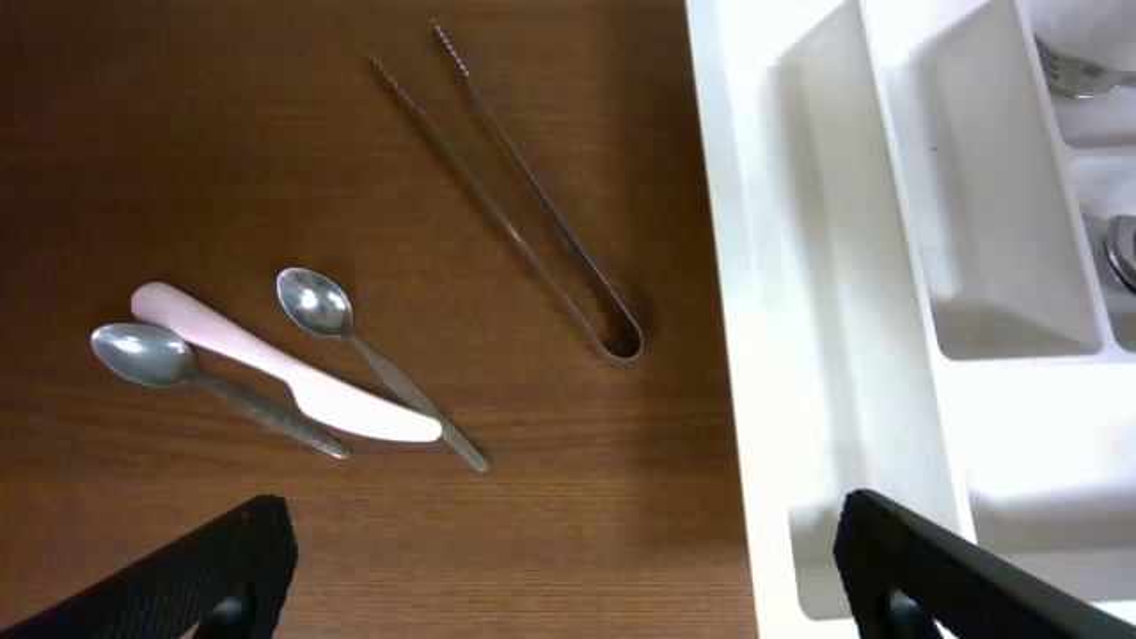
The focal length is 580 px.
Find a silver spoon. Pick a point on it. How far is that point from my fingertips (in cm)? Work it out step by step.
Where the fingertips would meet: at (563, 525), depth ~ 9.5 cm
Silver spoon: at (313, 299), depth ~ 28.2 cm
Forward = object depth - fingertip depth = 28.2 - 9.5 = 18.7 cm
Right of the fingertips ~ -12.5 cm
Down from the fingertips ~ -4.5 cm
Straight-line distance = sqrt(forward**2 + right**2 + down**2) = sqrt(18.7**2 + (-12.5)**2 + (-4.5)**2) = 22.9 cm
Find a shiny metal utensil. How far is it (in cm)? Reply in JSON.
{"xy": [622, 354], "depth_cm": 29.9}
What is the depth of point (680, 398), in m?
0.295
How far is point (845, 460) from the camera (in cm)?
29.0
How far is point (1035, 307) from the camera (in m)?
0.285
